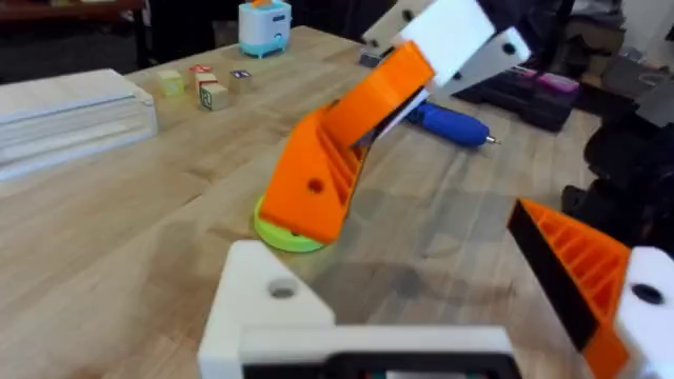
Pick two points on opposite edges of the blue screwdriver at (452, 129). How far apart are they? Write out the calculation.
True span: about 4.3 cm
Edges: (448, 139), (460, 113)
Span in pixels = sqrt((460 - 448)^2 + (139 - 113)^2) = 29 px
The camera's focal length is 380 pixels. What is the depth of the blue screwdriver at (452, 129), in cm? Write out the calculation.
Depth = focal length * true span / span in pixels = 380 * 4.3 / 29 = 56.3 cm
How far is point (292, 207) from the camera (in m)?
0.175
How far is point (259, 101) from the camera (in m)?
0.639
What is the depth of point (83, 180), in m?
0.419
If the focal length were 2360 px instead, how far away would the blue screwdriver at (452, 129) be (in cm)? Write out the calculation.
Depth = focal length * true span / span in pixels = 2360 * 4.3 / 29 = 349.9 cm
